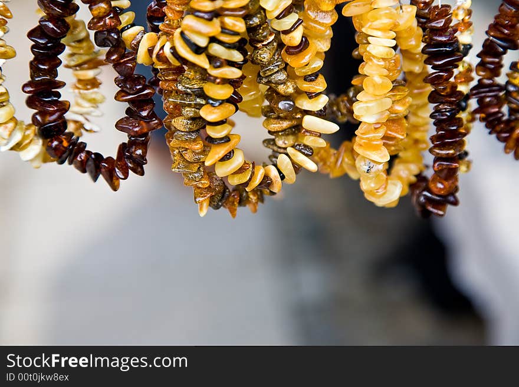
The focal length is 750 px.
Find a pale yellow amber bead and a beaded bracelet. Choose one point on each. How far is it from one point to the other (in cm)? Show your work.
Pale yellow amber bead: pixel (371, 106), depth: about 21.9 cm
Beaded bracelet: pixel (442, 116), depth: about 22.6 cm
Difference across the image: about 2.2 cm
Depth difference = 22.6 - 21.9 = 0.7 cm
Total distance = sqrt(difference across the image^2 + depth difference^2) = sqrt(2.2^2 + 0.7^2) = 2.3 cm
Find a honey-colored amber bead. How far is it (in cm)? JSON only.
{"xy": [188, 52], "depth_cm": 19.8}
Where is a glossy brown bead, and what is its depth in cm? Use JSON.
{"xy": [109, 173], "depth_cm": 23.3}
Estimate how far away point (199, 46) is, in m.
0.199
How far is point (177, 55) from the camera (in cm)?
20.2
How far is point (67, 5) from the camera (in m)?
0.215
